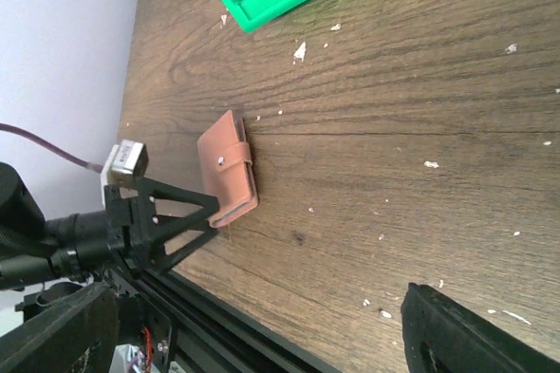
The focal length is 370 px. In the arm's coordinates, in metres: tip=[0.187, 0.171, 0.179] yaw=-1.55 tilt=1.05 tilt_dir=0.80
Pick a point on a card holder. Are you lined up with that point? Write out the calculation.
Card holder: pixel (228, 170)
Where the gripper would land if it went straight down: (504, 280)
Offset right in the image ~ -0.235 m
Offset up in the image ~ 0.101 m
Image right, in the arm's axes = (cos(yaw), sin(yaw)) = (cos(-1.55), sin(-1.55)) = (0.021, -1.000)
Image up, in the arm's axes = (-sin(yaw), cos(yaw)) = (1.000, 0.021)
Move = offset right * image right + offset up * image up = -0.235 * (0.021, -1.000) + 0.101 * (1.000, 0.021) = (0.096, 0.237) m
Goal = tip + move = (0.187, 0.171) + (0.096, 0.237) = (0.283, 0.408) m
Distance to move = sqrt(0.096**2 + 0.237**2) = 0.256 m
Lined up (within 0.02 m)? 0.256 >= 0.02, so no
